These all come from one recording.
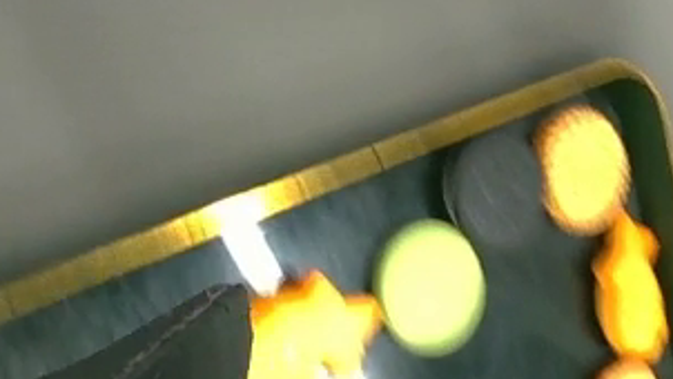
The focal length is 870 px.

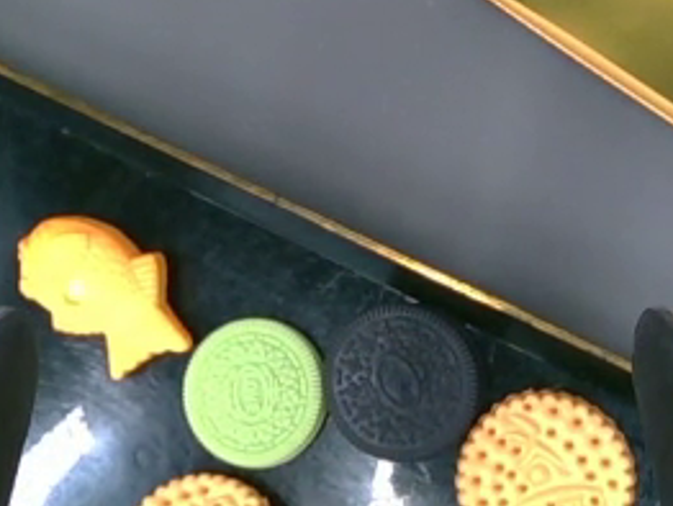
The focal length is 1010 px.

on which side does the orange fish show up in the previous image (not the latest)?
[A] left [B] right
[B] right
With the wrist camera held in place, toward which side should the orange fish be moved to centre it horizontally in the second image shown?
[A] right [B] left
[A] right
